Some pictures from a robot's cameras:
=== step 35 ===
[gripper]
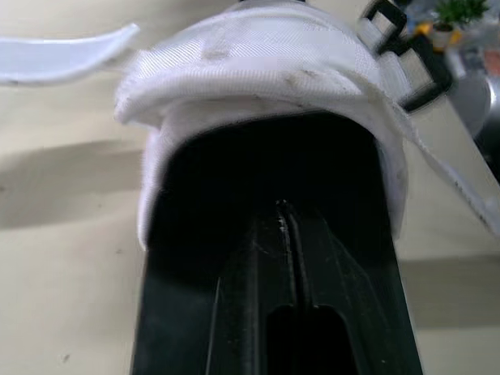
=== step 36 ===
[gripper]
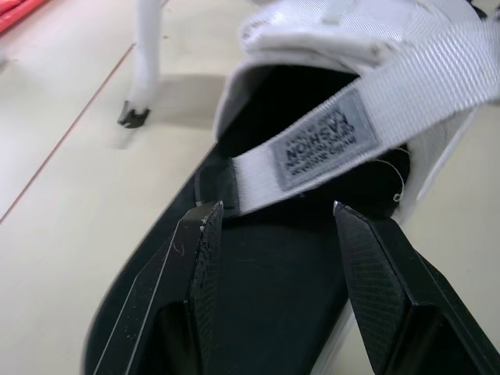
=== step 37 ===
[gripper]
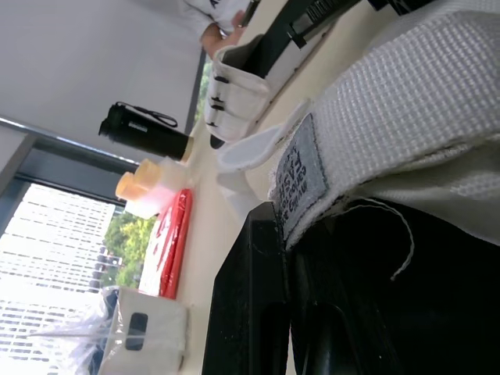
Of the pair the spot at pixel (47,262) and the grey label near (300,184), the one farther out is the spot at pixel (47,262).
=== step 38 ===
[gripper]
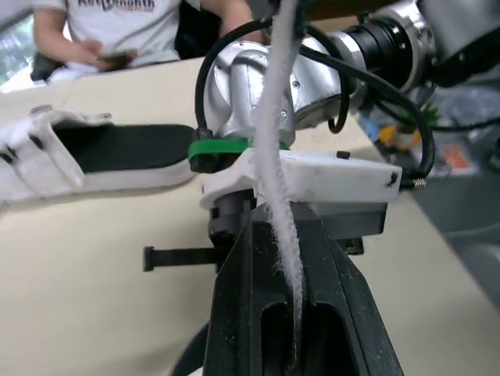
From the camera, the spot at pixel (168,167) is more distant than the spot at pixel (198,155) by 121 mm.
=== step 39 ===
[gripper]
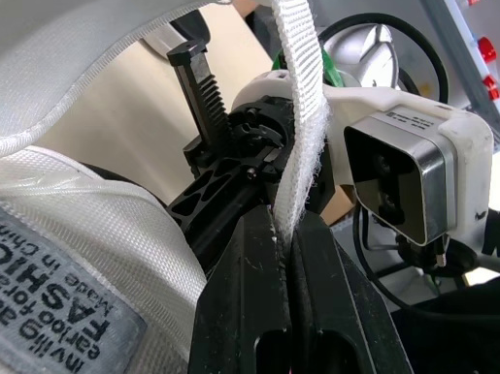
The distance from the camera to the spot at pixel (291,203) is 80 mm.
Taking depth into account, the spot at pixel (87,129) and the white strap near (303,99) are 156 mm apart.
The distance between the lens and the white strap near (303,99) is 78 mm.
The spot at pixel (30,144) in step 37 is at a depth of 1074 mm.
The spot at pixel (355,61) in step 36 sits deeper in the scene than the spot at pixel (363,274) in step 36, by 23 mm.
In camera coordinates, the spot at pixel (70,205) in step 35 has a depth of 166 mm.
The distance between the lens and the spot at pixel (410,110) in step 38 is 165 mm.
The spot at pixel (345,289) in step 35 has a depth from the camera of 60 mm.
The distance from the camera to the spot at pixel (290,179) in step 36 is 116 mm.
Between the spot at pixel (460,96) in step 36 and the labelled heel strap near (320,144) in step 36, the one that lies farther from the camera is the labelled heel strap near (320,144) in step 36.
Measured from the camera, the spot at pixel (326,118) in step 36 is 101 mm away.
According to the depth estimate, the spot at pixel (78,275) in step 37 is 1069 mm from the camera.
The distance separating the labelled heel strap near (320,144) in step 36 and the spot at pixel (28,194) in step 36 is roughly 204 mm.
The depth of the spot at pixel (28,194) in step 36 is 207 mm.
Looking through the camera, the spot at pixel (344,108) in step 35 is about 79 mm away.
